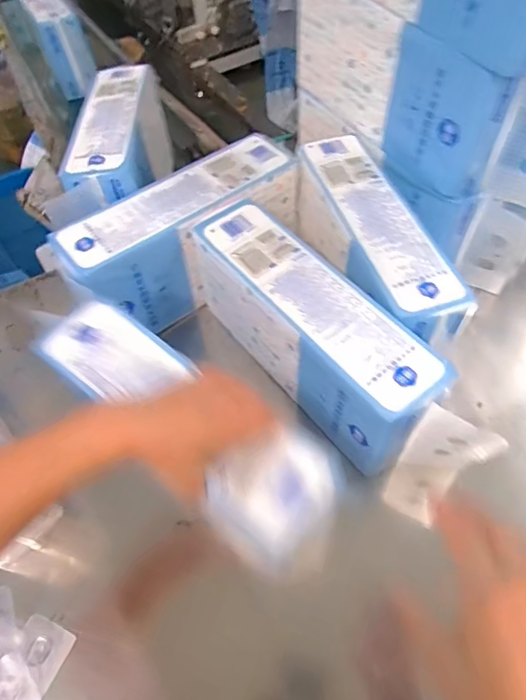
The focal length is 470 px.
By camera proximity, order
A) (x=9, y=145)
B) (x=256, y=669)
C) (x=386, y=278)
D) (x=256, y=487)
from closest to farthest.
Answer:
(x=256, y=487)
(x=386, y=278)
(x=256, y=669)
(x=9, y=145)

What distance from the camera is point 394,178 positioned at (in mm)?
626

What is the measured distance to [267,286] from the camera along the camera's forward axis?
50.8 centimetres

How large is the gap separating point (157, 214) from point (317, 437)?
336 millimetres

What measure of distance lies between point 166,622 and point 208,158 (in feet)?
2.161

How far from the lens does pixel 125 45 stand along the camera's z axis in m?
2.031

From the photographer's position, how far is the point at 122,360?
18.66 inches

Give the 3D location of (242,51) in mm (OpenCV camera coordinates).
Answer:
(-97, -1414, 2249)

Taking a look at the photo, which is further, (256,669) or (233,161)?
(256,669)

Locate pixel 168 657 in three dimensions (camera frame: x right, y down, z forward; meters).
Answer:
(-0.138, 0.448, 0.691)

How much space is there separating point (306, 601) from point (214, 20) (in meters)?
2.578

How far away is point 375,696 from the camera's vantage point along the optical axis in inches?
27.75

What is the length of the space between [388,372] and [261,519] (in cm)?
17.9

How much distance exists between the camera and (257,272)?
51.8 centimetres

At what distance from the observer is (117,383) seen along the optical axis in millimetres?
462

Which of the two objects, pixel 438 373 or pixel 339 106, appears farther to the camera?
pixel 339 106

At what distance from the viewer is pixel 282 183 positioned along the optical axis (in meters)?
0.626

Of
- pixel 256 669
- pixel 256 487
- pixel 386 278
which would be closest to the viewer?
pixel 256 487

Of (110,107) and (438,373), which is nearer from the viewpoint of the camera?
(438,373)

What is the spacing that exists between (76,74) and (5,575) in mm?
1028

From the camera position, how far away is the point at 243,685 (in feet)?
2.346

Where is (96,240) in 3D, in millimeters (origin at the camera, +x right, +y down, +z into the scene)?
(-192, -126, 544)

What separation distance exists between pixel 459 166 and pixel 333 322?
0.242 m
